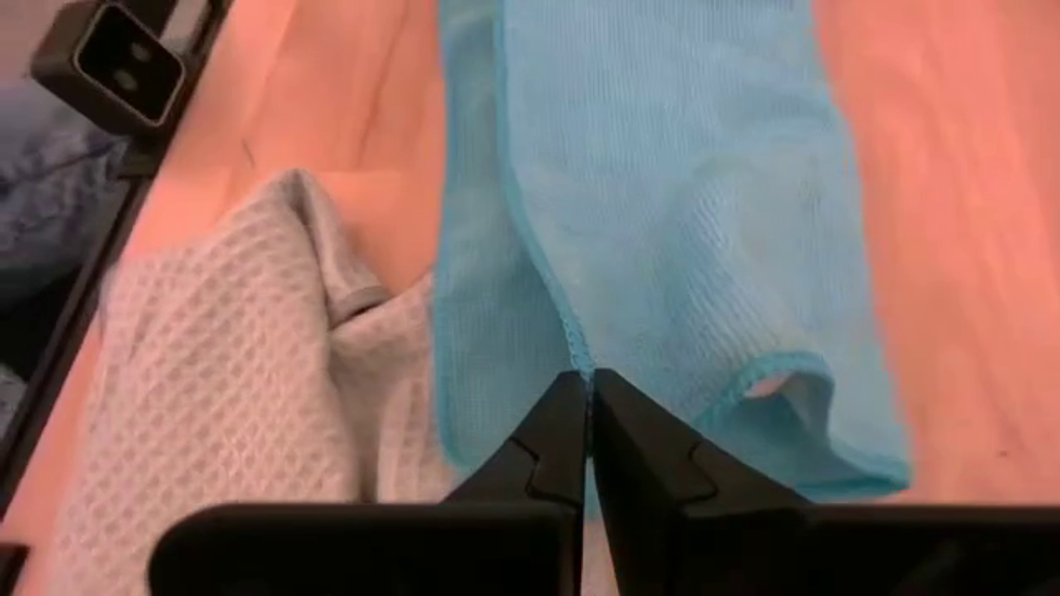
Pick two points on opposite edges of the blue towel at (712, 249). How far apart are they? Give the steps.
True span: about 14.5 cm
Endpoints: (441, 249), (863, 249)
Span in pixels = 863 - 441 = 422 px
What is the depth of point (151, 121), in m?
0.26
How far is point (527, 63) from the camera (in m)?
0.21
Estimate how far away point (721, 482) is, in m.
0.06
